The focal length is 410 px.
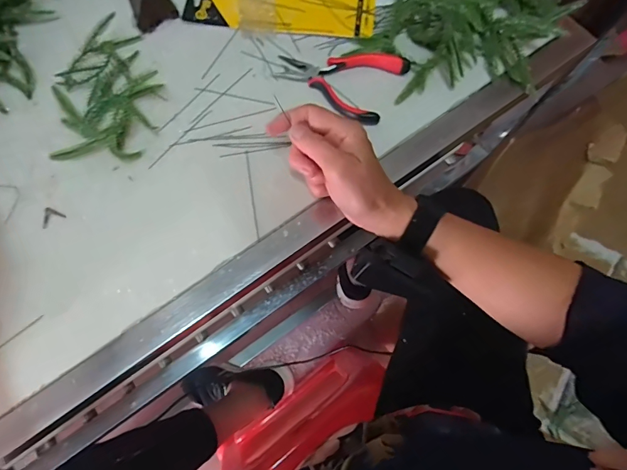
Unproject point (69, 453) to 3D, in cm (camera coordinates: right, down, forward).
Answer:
(-31.4, 28.2, 49.6)

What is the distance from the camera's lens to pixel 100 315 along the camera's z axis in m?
0.351

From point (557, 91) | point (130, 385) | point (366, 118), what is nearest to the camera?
point (366, 118)

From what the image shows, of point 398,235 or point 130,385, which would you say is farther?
point 130,385

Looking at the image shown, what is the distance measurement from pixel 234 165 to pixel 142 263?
13.3cm

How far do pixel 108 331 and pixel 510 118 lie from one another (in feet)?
1.955

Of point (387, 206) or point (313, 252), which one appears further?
point (313, 252)

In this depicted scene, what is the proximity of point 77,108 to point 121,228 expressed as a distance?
5.92 inches

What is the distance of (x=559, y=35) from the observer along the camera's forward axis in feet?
1.492

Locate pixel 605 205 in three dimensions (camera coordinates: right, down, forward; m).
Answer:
(0.848, -0.086, 1.284)

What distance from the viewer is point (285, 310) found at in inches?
43.23

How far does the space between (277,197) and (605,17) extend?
911 mm

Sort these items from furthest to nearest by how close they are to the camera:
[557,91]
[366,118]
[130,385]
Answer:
[557,91] > [130,385] > [366,118]

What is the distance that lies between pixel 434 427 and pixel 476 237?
0.167 meters

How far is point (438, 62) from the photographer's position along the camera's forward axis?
438 mm

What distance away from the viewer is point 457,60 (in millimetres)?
439

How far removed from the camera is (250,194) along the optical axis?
400 mm

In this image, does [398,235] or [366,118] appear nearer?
[398,235]

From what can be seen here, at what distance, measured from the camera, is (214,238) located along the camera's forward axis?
1.257 feet

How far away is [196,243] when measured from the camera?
1.250 ft

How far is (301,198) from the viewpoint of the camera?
394mm

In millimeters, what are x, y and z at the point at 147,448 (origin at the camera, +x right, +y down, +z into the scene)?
(-230, 296, 542)

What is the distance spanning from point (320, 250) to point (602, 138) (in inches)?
21.70
